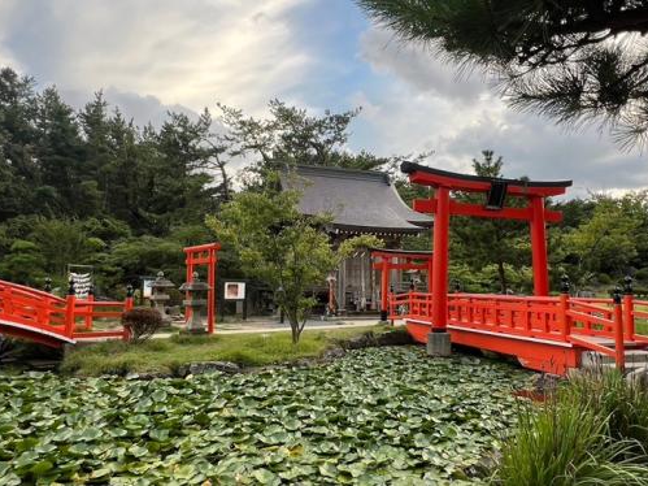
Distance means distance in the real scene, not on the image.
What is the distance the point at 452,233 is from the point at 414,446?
10370 millimetres

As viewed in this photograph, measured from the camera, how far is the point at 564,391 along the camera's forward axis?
3586mm

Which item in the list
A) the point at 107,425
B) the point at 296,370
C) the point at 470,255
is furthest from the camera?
the point at 470,255

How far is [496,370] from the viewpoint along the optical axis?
8214 millimetres

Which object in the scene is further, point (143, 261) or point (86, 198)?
point (86, 198)

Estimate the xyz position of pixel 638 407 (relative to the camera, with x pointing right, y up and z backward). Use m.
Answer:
(2.20, -1.15, -3.52)

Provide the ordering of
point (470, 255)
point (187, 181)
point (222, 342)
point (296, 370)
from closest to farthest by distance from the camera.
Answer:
point (296, 370) < point (222, 342) < point (470, 255) < point (187, 181)

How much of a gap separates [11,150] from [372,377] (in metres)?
23.6

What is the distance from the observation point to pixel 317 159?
31.0 meters

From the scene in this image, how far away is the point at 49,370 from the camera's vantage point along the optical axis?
858 centimetres

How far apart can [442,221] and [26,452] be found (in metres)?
7.71

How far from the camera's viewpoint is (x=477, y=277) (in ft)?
56.1

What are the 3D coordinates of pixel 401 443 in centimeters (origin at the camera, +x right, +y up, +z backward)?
(67, -172, -428)

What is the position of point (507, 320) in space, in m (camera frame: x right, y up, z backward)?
(3.14, -1.32, -8.59)

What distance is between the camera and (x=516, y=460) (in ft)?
9.49

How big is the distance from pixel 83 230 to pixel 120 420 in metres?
17.7

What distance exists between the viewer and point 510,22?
117 inches

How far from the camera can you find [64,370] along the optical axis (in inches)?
326

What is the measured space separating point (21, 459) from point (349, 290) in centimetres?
1564

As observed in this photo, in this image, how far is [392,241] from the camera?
19.5 m

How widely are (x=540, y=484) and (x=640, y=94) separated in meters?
2.95

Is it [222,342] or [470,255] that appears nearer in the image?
[222,342]

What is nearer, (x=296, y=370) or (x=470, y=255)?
(x=296, y=370)
